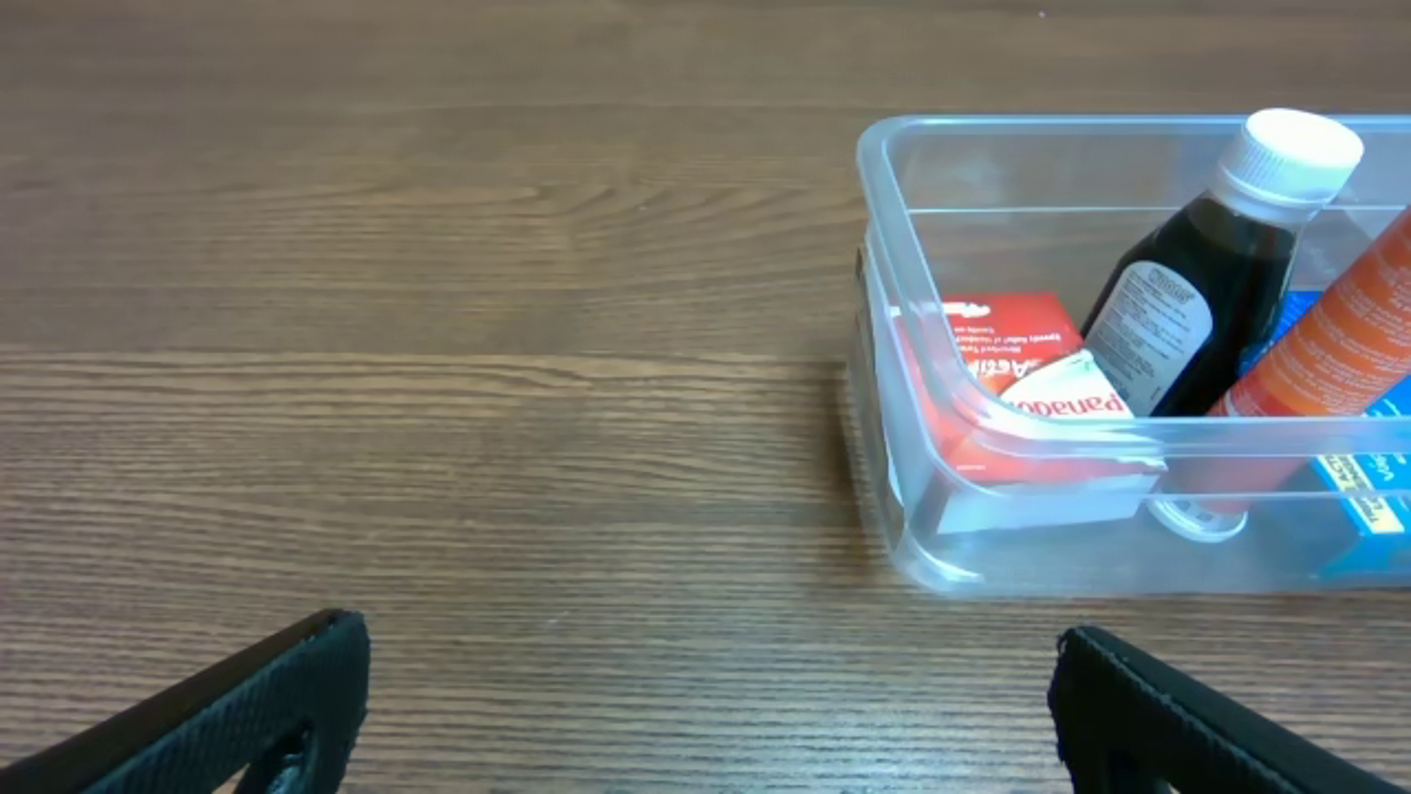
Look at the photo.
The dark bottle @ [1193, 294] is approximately 4 centimetres in width.
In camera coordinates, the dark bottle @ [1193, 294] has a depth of 23 centimetres.
